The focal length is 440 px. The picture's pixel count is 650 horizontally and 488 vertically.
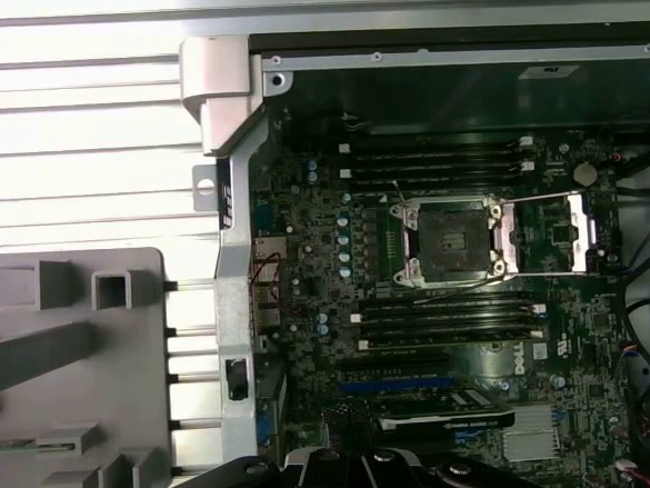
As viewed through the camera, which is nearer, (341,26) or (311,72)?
(311,72)

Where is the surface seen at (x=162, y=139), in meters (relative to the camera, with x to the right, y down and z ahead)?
(-0.142, -0.091, 0.384)

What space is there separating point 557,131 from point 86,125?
0.405 m

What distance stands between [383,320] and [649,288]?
23.7 centimetres

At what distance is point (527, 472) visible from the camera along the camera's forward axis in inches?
14.20

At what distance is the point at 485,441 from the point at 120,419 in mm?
305

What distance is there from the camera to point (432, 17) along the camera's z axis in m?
0.398

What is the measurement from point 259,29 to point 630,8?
337 millimetres

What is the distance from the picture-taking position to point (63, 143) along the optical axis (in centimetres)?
38.1

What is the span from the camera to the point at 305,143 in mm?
365

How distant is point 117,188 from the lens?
1.249ft

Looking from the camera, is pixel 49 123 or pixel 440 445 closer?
pixel 440 445

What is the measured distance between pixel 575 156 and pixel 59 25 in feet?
1.514

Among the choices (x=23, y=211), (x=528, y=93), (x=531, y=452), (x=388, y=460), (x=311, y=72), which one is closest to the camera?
(x=388, y=460)

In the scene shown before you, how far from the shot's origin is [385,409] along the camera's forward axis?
30.7 centimetres

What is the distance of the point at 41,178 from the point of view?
37.9cm

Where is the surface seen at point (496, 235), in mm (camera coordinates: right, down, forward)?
(140, -7, 362)

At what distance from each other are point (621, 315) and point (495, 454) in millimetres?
156

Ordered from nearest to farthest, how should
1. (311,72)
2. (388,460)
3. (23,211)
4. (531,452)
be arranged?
(388,460), (311,72), (531,452), (23,211)

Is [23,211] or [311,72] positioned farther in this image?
[23,211]

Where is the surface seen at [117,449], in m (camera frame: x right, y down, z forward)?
(-0.176, 0.174, 0.364)

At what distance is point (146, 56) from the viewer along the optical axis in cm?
38.8

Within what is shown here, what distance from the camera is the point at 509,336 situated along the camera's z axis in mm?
356
